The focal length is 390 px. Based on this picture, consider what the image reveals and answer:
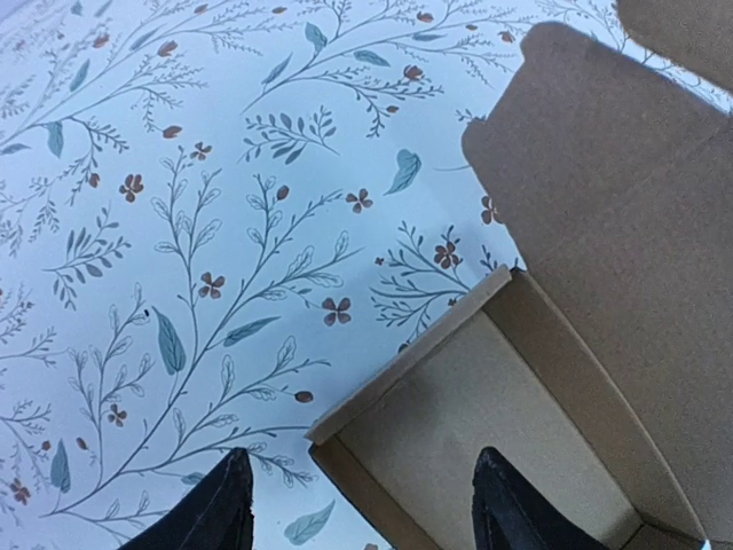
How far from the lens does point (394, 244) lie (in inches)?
7.27

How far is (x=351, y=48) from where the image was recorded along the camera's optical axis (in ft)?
0.69

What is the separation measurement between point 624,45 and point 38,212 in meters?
0.43

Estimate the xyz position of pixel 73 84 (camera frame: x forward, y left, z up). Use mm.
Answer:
(211, 213, 136)

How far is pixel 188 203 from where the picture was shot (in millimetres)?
189

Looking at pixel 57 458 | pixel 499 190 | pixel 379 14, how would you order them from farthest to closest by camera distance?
pixel 379 14, pixel 57 458, pixel 499 190

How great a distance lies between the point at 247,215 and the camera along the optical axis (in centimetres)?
18.8

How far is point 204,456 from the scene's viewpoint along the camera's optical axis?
16.2cm

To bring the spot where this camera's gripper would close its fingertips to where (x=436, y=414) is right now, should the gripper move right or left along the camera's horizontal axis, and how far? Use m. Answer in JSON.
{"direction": "right", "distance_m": 0.033}

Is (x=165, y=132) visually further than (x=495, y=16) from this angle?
No

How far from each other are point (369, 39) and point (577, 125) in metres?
0.18

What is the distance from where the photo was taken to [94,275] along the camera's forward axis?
181mm

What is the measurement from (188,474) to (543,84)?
211 millimetres

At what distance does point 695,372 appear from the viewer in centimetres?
8.4

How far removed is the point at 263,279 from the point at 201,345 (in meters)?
0.04

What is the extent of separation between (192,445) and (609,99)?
207mm

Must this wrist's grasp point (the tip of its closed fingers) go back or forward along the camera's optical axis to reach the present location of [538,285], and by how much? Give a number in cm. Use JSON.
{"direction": "forward", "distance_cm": 3.9}

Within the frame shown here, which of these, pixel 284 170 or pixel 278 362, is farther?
pixel 284 170

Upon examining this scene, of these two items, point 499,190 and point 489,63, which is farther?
point 489,63

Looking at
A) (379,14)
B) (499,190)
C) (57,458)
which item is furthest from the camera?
(379,14)

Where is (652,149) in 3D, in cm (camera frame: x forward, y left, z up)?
(6.8, -6.4, 2.7)

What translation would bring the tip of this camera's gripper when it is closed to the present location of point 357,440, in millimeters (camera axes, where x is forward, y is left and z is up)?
(73, 3, -25)

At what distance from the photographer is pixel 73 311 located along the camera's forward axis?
0.18 meters

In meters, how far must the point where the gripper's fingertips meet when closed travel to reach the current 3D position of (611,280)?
0.09

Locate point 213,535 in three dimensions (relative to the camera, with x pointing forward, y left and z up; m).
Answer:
(0.065, 0.031, -0.056)

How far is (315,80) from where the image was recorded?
8.08 inches

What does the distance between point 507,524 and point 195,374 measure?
0.497ft
